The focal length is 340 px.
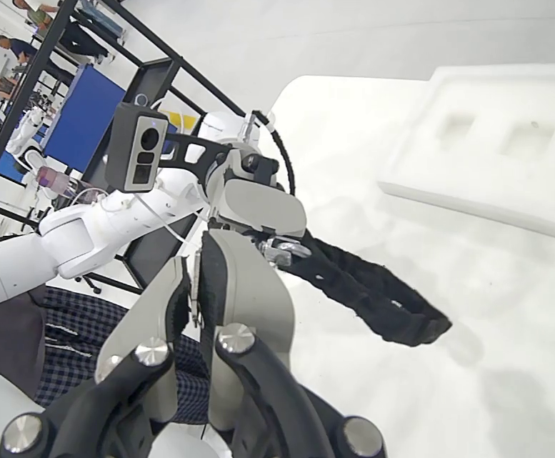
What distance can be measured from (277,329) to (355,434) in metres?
0.037

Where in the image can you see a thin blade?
[196, 284]

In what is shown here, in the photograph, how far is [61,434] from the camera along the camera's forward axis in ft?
0.184

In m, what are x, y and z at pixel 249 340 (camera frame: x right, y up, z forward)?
(-0.007, -0.028, 0.085)

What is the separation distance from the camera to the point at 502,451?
38.5cm

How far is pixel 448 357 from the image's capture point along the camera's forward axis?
17.89 inches

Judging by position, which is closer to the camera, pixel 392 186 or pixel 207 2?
pixel 392 186

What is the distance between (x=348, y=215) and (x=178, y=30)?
3690 millimetres

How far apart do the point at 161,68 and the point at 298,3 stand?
1.568 meters

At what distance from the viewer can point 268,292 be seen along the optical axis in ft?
0.340

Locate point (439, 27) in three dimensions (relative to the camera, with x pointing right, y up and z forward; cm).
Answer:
(64.1, 80.4, 152.7)

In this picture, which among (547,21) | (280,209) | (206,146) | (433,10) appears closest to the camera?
(280,209)

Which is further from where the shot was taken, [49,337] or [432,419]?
[49,337]

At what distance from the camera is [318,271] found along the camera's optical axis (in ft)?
0.738

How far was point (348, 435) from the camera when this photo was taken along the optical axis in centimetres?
7.0

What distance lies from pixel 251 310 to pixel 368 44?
6.236 ft

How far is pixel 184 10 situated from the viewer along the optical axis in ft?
11.736

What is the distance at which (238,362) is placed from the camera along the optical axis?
80mm
